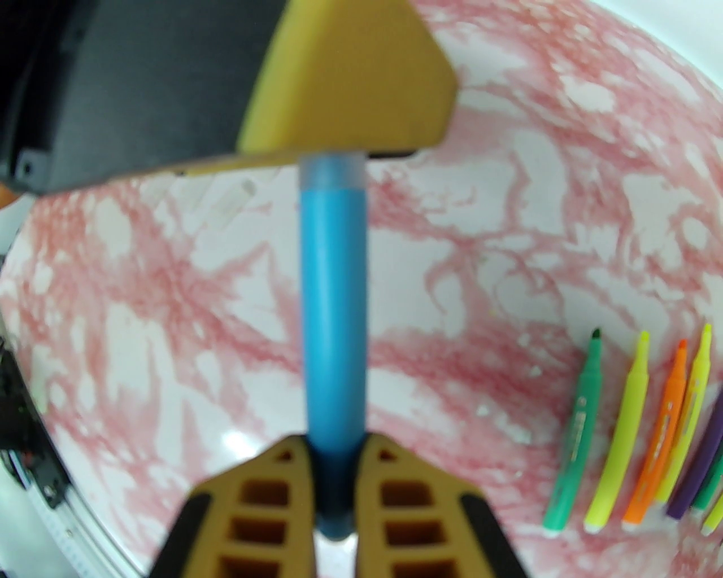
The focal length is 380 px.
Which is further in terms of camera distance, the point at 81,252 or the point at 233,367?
the point at 81,252

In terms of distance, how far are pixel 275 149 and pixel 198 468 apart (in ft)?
0.794

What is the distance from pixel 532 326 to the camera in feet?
0.623

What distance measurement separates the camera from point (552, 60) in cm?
23.4

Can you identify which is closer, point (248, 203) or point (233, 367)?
point (233, 367)

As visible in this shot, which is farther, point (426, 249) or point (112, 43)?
point (426, 249)

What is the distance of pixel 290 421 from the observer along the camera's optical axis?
211mm

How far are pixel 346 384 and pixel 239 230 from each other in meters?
0.198

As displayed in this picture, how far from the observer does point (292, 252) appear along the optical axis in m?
0.241

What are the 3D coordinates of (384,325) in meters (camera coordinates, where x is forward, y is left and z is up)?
(0.213, -0.026, -0.030)

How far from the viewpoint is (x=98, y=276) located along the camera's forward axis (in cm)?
28.7

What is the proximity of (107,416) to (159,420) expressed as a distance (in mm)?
64

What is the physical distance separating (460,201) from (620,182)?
0.402 feet

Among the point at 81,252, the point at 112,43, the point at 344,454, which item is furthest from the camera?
the point at 81,252

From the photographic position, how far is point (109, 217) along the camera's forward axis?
0.304 metres

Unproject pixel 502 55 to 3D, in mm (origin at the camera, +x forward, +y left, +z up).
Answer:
(246, -134, 178)

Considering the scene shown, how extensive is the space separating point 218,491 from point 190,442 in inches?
7.49

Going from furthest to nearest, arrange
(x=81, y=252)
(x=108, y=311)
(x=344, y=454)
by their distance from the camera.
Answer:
(x=81, y=252), (x=108, y=311), (x=344, y=454)

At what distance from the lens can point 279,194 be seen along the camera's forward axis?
257 millimetres

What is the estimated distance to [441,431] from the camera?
0.187 meters

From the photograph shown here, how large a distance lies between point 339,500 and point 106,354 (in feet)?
0.862

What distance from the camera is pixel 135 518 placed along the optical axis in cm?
21.5

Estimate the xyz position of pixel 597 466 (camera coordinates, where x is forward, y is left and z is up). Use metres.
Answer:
(0.153, -0.151, -0.113)
